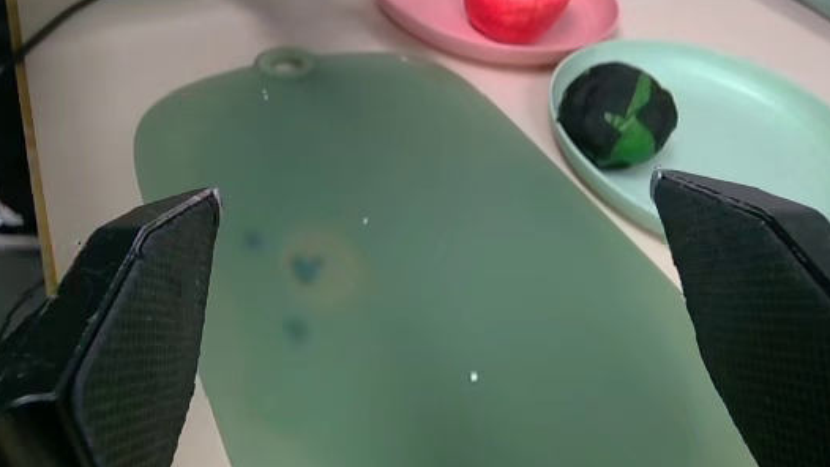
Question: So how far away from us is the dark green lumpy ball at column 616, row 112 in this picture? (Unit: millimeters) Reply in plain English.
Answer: The dark green lumpy ball at column 616, row 112 has a depth from the camera of 322 millimeters.

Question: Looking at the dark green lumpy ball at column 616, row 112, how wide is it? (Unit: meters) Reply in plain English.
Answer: To grasp the dark green lumpy ball at column 616, row 112, the gripper must open about 0.061 meters.

